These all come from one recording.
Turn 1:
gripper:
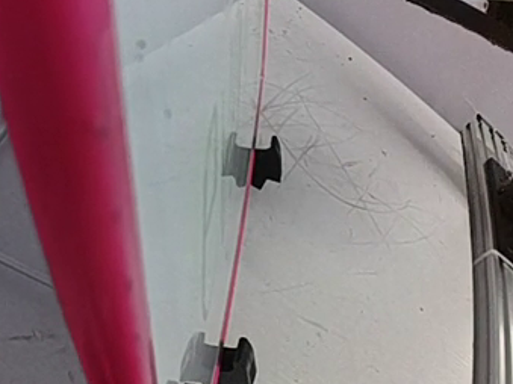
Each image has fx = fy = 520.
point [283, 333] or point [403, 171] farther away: point [403, 171]
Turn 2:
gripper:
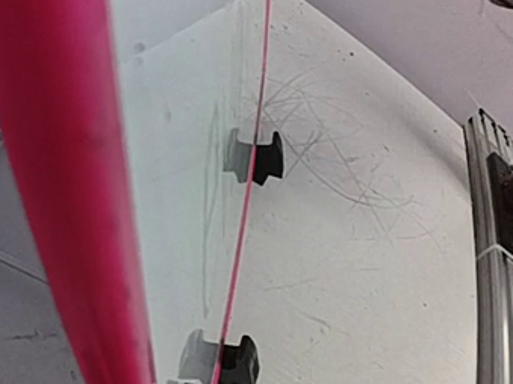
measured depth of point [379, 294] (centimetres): 36.5
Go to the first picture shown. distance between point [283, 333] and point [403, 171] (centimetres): 28.3
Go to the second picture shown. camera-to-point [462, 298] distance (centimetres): 42.7
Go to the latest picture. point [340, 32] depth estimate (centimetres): 67.0
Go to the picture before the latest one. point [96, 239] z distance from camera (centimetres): 4.0
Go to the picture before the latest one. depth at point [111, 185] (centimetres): 3.9
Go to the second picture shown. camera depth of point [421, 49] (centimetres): 70.2
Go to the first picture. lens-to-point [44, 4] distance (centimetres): 2.9
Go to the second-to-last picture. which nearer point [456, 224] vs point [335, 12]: point [456, 224]
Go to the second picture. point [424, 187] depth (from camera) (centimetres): 51.3
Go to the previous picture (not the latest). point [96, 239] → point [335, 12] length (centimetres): 73.0
